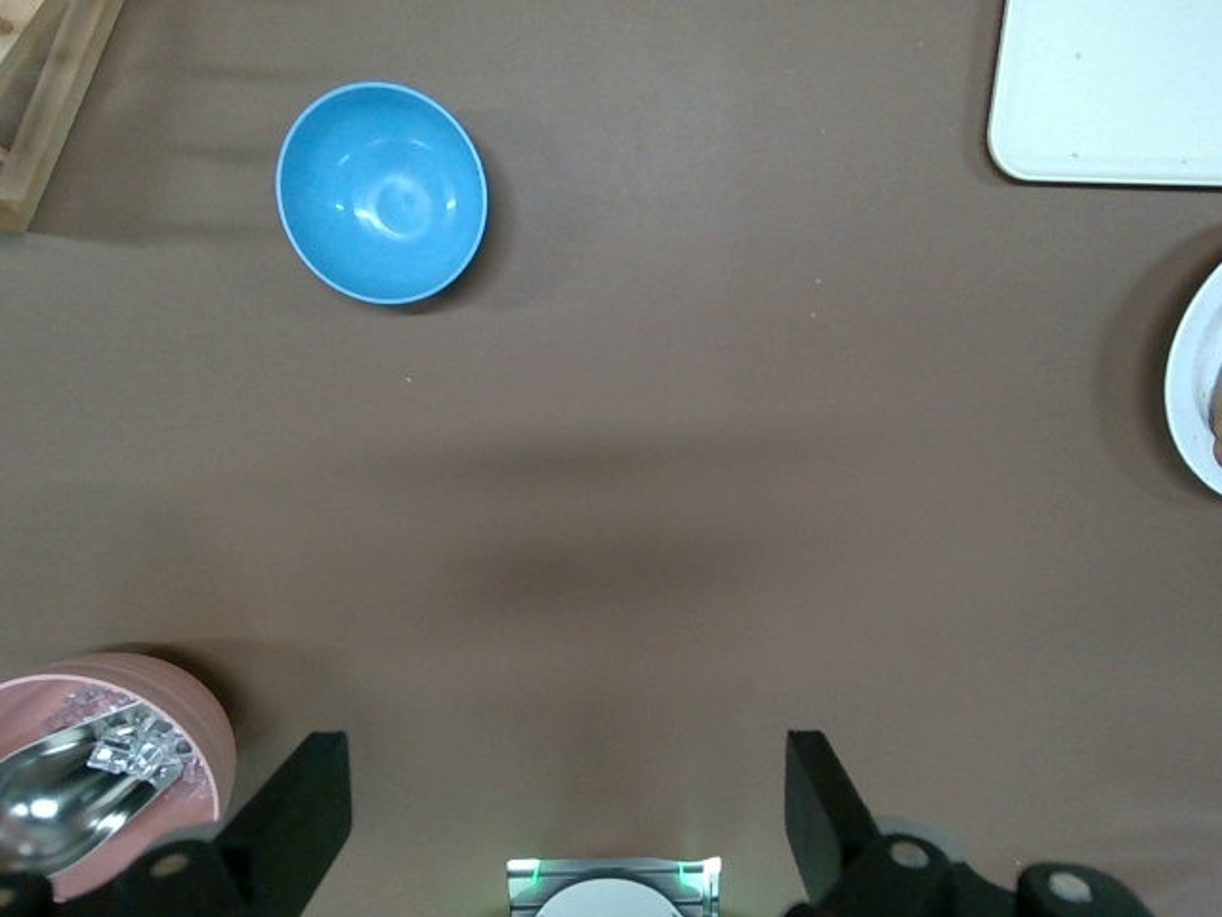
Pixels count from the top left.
Is the right half of the image free of the blue bowl at column 379, row 172?
=> yes
Reading the photo right to left like a line of Arabic text, do you come to the pink bowl at column 31, row 698 before or after the photo's centre?
=> after
Which side of the image centre is crowded by the blue bowl at column 379, row 172, right or left?
=> left
